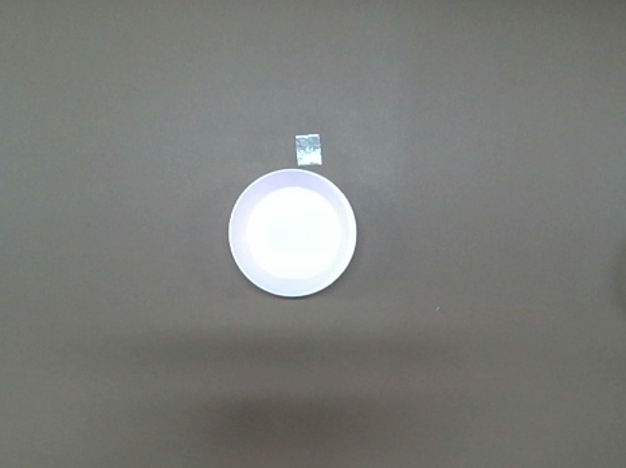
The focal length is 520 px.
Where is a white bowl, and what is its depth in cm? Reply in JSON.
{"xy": [293, 229], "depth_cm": 52.4}
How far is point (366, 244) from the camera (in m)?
0.529
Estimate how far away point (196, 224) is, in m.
0.525
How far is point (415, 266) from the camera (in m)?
0.532
